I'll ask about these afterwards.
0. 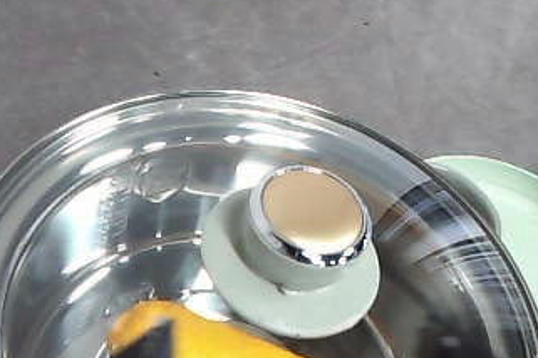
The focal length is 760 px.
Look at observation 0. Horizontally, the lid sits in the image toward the left.
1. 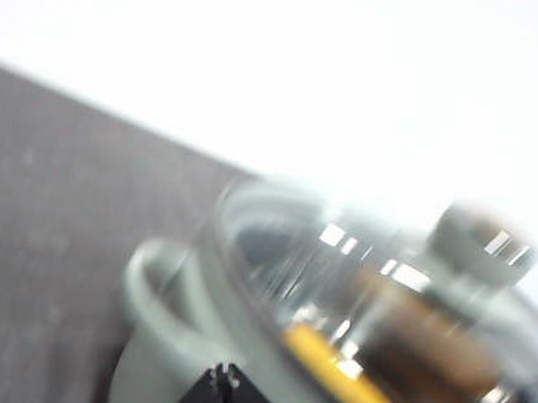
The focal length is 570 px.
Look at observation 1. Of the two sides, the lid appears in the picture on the right.
